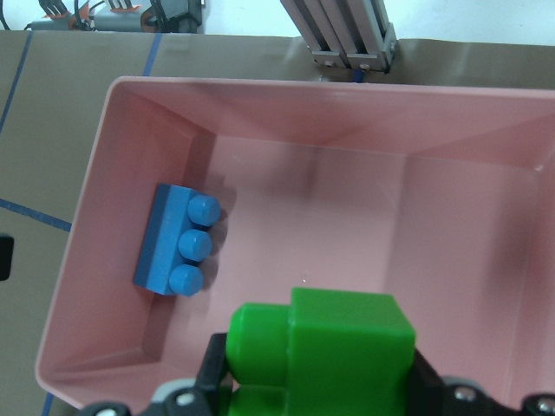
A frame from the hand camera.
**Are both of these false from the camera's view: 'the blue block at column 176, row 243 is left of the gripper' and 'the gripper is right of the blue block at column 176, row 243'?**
No.

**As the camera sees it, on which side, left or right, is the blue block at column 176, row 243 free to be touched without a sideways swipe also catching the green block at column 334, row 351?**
Left.

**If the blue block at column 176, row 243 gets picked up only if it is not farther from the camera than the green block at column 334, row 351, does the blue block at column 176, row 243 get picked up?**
No.

